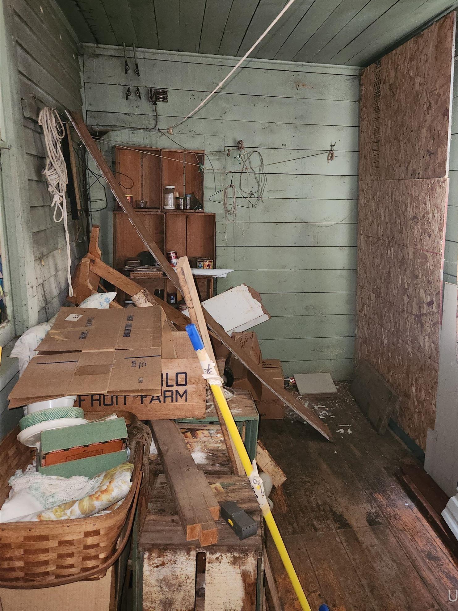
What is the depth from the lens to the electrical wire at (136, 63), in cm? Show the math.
Edge pixels: (133, 44), (138, 77)
True size across the line of sight ~ 22.4 cm
Size in the image = sqrt((138 - 133)**2 + (77 - 44)**2) = 33 px
Focal length ~ 470 px
Depth = focal length * true size / size in the image = 470 * 22.4 / 33 = 319.0 cm
